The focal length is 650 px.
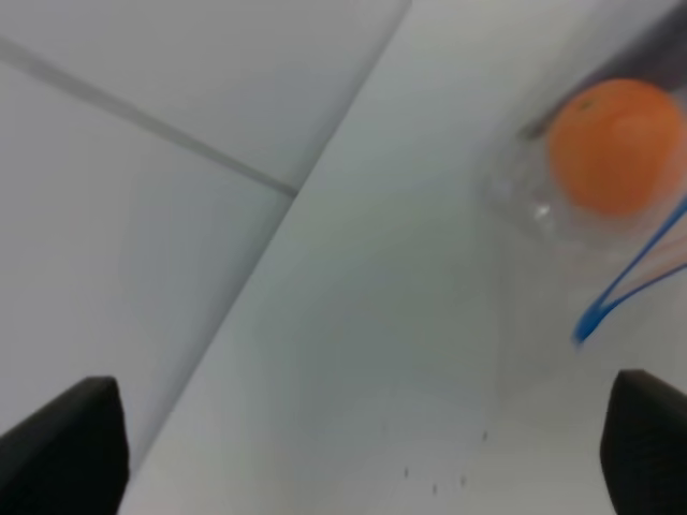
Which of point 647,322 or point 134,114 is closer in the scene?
point 647,322

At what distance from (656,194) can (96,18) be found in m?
0.410

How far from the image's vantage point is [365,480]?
527 mm

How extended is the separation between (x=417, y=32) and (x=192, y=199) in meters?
0.254

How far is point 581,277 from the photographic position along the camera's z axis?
443 mm

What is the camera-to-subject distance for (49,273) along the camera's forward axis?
570mm

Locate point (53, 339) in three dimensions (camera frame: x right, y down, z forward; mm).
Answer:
(-265, 79, 603)

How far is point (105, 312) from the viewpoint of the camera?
0.618 meters

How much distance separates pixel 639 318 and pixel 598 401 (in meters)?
0.059

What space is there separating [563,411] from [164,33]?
1.328 feet

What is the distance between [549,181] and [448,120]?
0.112m

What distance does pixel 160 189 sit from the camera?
58.4 cm

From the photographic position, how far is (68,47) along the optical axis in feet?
1.608

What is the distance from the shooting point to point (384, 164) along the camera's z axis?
583mm

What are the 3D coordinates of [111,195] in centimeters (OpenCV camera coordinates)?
(-19.9, -5.0, 56.4)

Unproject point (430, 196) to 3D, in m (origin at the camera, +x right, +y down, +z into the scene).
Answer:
(0.073, -0.047, 0.542)

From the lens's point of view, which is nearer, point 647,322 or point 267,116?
point 647,322

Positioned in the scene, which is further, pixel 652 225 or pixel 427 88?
pixel 427 88

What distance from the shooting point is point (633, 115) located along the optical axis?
425mm

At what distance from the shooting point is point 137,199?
22.76 inches

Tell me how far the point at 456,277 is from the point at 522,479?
0.152 meters
